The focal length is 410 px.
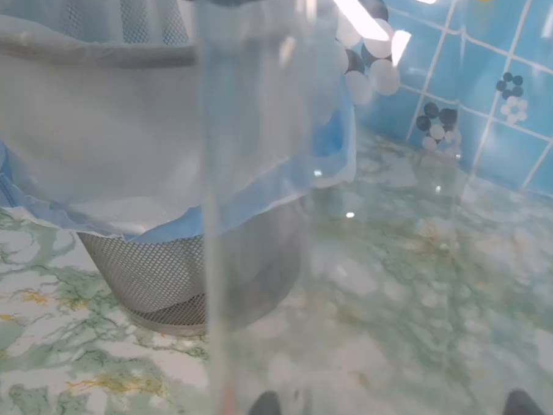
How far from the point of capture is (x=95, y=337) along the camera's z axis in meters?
0.424

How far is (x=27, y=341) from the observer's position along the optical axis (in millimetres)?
426

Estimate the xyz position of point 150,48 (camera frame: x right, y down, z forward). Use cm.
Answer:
(-5.8, -7.3, 21.6)

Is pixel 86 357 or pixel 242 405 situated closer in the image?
pixel 242 405

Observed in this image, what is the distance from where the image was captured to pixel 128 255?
0.330 meters

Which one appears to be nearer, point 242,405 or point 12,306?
point 242,405

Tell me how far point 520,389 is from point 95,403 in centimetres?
32.9

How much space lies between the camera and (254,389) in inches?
9.03

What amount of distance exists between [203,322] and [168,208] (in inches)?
6.67

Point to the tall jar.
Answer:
(410, 215)

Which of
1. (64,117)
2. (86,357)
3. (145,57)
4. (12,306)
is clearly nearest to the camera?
(145,57)

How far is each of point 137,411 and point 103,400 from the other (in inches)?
1.17

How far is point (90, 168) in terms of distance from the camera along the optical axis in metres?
0.259

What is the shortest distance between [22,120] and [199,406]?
9.52 inches

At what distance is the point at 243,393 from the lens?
0.230 meters

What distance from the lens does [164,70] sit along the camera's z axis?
22.2cm

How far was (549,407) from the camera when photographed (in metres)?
0.244

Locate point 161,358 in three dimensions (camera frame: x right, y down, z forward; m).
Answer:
(-0.094, 0.122, 0.406)
